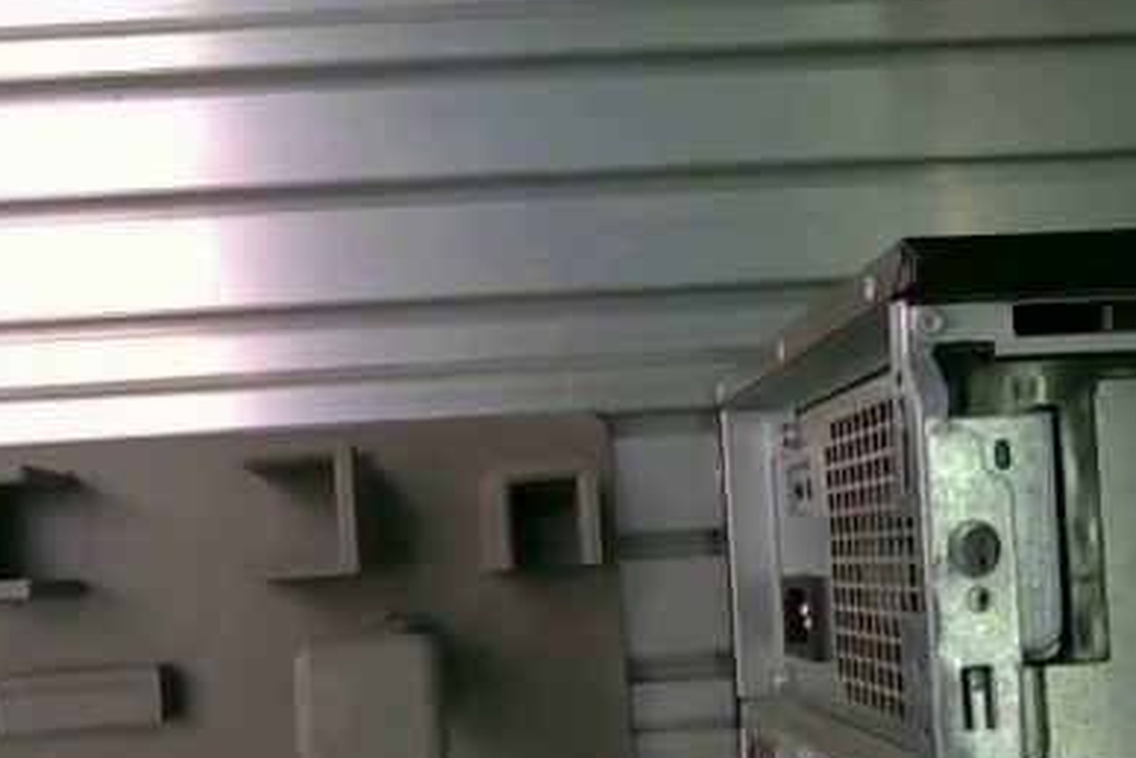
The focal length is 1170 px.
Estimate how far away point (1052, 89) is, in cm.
38.7
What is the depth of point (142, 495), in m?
0.37
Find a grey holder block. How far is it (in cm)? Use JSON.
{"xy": [544, 524], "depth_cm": 36.0}
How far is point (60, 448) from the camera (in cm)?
37.1
